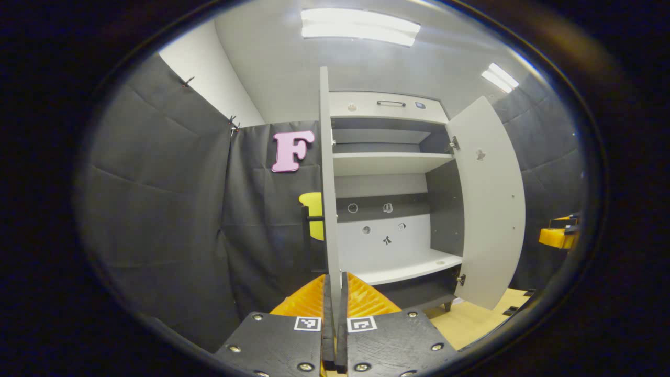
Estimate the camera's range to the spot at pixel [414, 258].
64.4 cm

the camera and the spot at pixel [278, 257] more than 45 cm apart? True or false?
true

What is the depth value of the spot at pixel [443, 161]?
58.1 cm

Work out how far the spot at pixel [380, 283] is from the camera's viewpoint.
44.0 cm

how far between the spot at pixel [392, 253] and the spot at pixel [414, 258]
12.3 cm

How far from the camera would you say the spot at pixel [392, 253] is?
73.8 cm

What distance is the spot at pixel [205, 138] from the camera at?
75.8 cm

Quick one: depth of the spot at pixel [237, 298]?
78.5 cm

